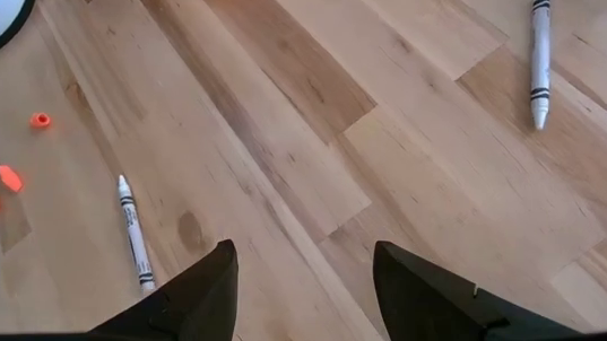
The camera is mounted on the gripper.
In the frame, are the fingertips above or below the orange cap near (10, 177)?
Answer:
Below
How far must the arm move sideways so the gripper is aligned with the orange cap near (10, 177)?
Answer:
Left by 24.0cm
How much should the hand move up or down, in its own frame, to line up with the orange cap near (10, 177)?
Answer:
Down by 4.1cm
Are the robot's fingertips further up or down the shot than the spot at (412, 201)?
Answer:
Down
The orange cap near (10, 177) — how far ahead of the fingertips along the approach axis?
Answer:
About 19.9cm
